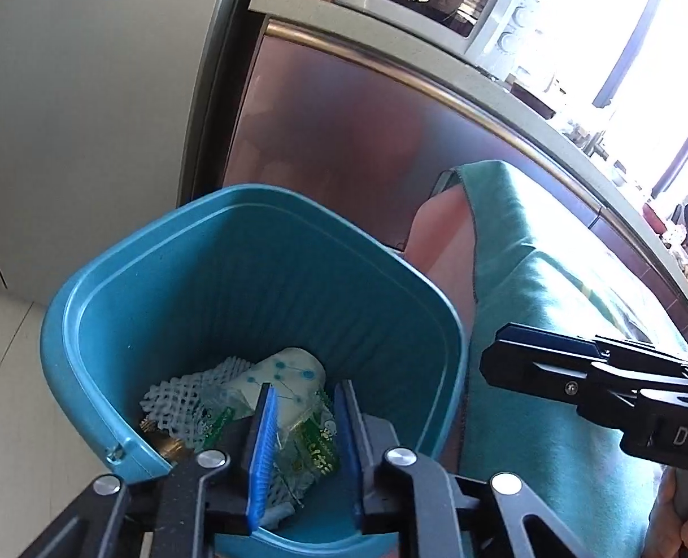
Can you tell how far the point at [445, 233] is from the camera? 44.4 centimetres
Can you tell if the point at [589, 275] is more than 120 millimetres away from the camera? yes
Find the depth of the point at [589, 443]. 12.0 centimetres
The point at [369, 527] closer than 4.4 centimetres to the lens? no
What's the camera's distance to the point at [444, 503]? 6.1 centimetres
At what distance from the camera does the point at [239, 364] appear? 30.3 centimetres
